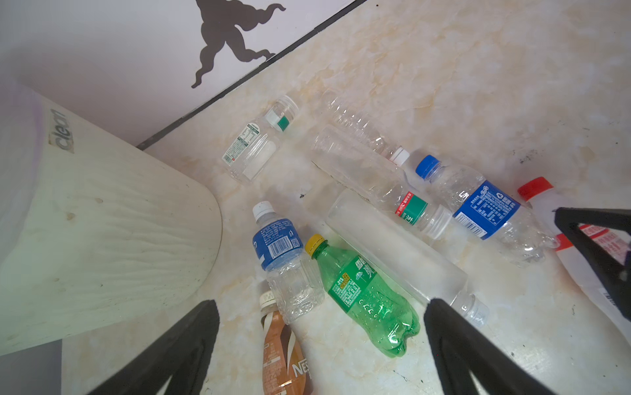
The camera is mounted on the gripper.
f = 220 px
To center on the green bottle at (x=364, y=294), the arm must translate right.
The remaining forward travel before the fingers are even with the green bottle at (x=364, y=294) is 4.5 inches.
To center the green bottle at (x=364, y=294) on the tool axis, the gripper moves 2.2 inches to the right and 5.1 inches down.
